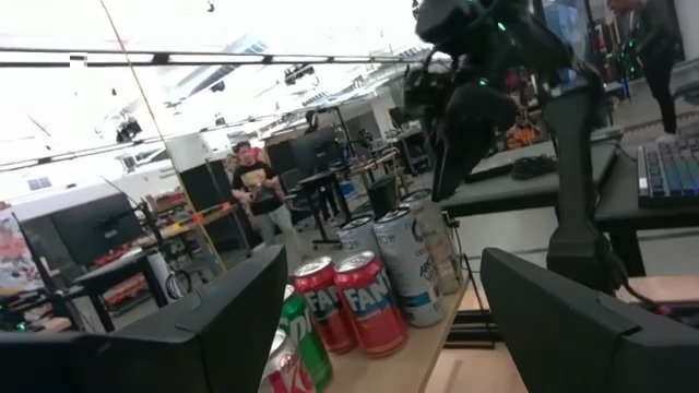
forward distance from fingertips along the approach axis to the shelf cans at (371, 300) - 258 mm
